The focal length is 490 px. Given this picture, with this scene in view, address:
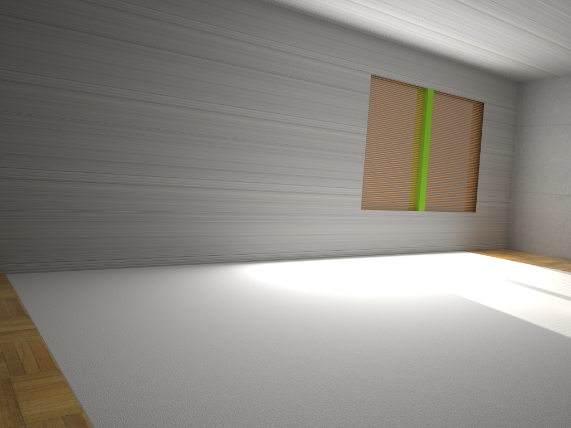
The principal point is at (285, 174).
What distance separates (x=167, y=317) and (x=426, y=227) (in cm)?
532

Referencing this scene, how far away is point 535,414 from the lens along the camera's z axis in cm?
245

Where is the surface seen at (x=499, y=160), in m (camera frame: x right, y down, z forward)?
(3.90, -0.26, 8.99)

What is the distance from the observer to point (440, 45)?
7.25 metres

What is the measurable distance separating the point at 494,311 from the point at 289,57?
369cm

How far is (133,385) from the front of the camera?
244 centimetres

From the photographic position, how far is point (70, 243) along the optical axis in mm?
4759

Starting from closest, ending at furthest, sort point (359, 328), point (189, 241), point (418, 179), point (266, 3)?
point (359, 328)
point (189, 241)
point (266, 3)
point (418, 179)

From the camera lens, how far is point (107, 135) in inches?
193

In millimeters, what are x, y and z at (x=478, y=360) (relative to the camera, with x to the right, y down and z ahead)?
(1238, 1194, 3168)

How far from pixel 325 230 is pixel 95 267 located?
9.82 ft

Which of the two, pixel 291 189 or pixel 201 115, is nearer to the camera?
pixel 201 115

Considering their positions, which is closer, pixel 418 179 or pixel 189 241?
pixel 189 241

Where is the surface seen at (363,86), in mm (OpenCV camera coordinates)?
(1101, -1236, 6926)

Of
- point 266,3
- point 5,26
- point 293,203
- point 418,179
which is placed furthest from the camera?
point 418,179

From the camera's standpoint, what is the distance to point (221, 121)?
5646 mm

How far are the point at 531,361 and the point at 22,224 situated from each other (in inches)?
169

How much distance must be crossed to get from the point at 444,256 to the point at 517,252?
2008 millimetres

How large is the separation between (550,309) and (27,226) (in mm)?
4983

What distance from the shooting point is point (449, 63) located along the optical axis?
801cm

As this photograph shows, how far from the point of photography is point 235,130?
576 centimetres

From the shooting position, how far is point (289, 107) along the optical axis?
20.3 ft

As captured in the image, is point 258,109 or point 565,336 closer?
point 565,336
